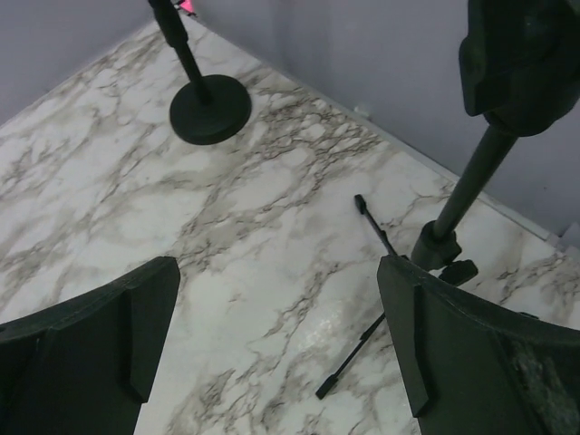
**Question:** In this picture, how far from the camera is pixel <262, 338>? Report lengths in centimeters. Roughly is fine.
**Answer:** Roughly 34 cm.

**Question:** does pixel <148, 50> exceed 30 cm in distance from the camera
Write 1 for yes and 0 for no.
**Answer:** 1

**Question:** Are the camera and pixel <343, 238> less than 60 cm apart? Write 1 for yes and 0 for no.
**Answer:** 1

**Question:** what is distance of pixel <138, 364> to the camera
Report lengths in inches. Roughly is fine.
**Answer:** 4 in, roughly.

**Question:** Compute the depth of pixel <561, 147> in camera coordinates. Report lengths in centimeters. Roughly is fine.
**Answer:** Pixel <561, 147> sits about 31 cm away.

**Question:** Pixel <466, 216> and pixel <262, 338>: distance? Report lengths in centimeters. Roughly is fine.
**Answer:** Best guess: 24 cm.

